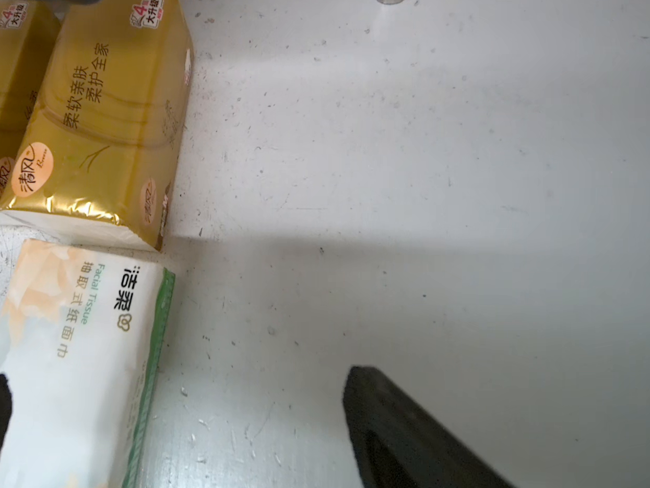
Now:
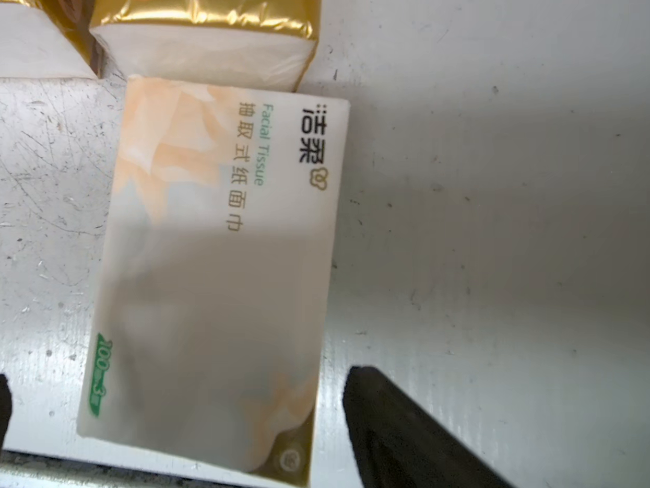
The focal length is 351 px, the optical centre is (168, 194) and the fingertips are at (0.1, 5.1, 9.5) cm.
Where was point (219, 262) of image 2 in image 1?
[47, 381]
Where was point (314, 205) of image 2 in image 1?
[117, 342]
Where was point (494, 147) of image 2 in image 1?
[319, 299]
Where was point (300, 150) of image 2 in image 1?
[116, 299]
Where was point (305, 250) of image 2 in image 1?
[104, 378]
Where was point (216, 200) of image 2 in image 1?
[54, 332]
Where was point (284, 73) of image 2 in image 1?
[131, 239]
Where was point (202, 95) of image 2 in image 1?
[62, 255]
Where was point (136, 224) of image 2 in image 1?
[2, 346]
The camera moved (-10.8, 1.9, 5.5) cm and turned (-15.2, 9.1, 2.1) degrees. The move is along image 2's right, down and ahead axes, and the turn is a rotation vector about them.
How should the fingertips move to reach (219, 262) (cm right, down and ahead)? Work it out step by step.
Same point in image 1: (47, 381)
Lens distortion: small
With the camera's turn undone = (47, 381) rotated by (15.2, -9.1, -2.1) degrees = (2, 287)
Disparity in x = 2 - 219 = -217 px
Pixels from centre = 2 - 168 = -166 px
Depth = (focal length * move right - pixels from centre * move ahead) / disparity = (351 * (-10.8) - (-166) * 5.5) / (-217) = (-3790.8 - (-913)) / (-217) = -2877.8 / (-217) = 13.3 cm
Right of the camera: about 1.9 cm
Down from the camera: about 2.4 cm
Offset = (right, down, depth) - fingertips = (1.9, 2.4, 13.3) - (0.1, 5.1, 9.5) = (1.8, -2.7, 3.8) cm
Between the fingers? no
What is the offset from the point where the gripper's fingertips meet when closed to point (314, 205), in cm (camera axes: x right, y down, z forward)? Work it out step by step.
Same point in image 1: (117, 342)
Lens distortion: small
With the camera's turn undone = (117, 342) rotated by (15.2, -9.1, -2.1) degrees = (68, 247)
Disparity in x = 68 - 314 = -246 px
Pixels from centre = 68 - 168 = -100 px
Depth = (focal length * move right - pixels from centre * move ahead) / disparity = (351 * (-10.8) - (-100) * 5.5) / (-246) = (-3790.8 - (-550)) / (-246) = -3240.8 / (-246) = 13.2 cm
Right of the camera = (x - centre x) * depth / focal length = (314 - 168) * 13.2 / 351 = 5.5 cm
Down from the camera = (y - centre y) * depth / focal length = (205 - 194) * 13.2 / 351 = 0.4 cm
Offset = (right, down, depth) - fingertips = (5.5, 0.4, 13.2) - (0.1, 5.1, 9.5) = (5.4, -4.7, 3.7) cm
Between the fingers? no
